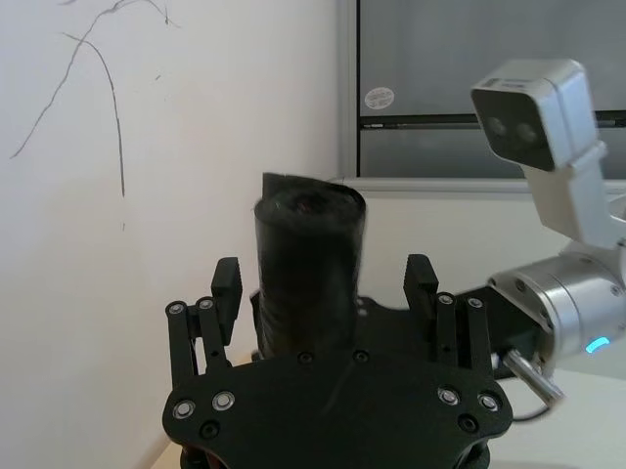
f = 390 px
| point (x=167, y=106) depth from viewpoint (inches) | 12.9 |
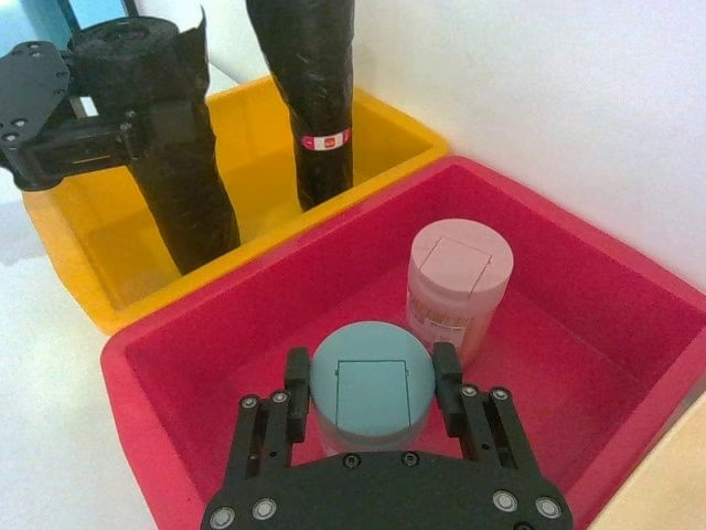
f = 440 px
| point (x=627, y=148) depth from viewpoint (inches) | 8.4 |
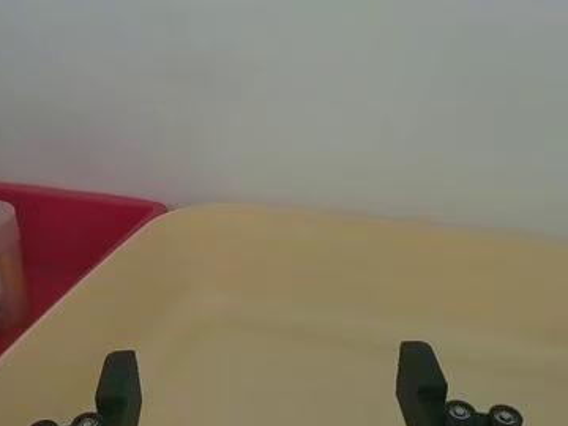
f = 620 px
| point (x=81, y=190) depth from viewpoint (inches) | 18.5 |
